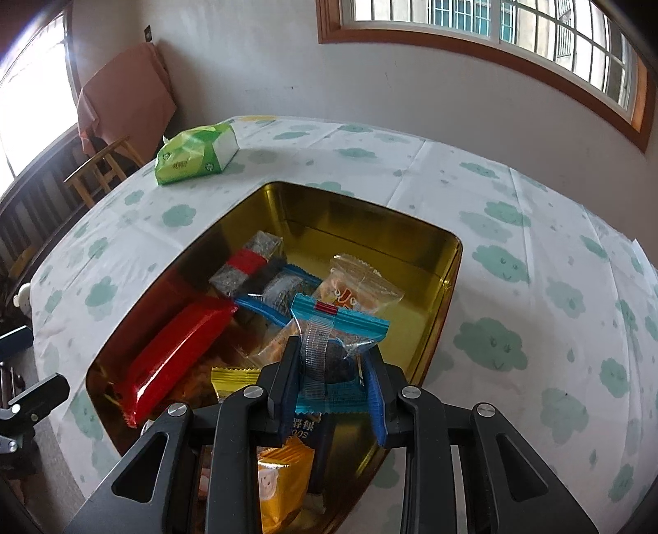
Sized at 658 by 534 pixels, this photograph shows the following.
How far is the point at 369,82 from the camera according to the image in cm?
86.2

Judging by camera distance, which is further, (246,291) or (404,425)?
(246,291)

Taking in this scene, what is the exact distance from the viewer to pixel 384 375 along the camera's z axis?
88 millimetres

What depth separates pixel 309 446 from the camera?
114 millimetres

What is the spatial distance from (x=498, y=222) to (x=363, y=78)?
1024 millimetres

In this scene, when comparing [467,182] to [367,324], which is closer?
[367,324]

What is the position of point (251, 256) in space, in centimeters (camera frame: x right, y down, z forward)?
(-5.6, -1.5, 17.4)

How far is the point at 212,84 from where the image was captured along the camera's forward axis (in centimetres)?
122.6

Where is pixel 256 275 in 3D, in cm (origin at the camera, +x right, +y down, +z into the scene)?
(-5.0, -0.2, 16.9)

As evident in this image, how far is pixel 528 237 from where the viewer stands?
0.229 m

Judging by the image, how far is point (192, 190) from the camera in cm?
32.2

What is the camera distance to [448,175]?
12.18 inches

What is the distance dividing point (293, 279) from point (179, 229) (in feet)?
0.642

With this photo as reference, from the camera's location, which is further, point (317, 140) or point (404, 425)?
point (317, 140)

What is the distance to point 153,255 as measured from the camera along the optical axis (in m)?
0.240

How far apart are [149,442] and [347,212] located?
196mm

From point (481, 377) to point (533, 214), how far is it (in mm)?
260

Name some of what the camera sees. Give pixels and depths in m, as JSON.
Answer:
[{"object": "gold tin", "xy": [362, 230], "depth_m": 0.206}]
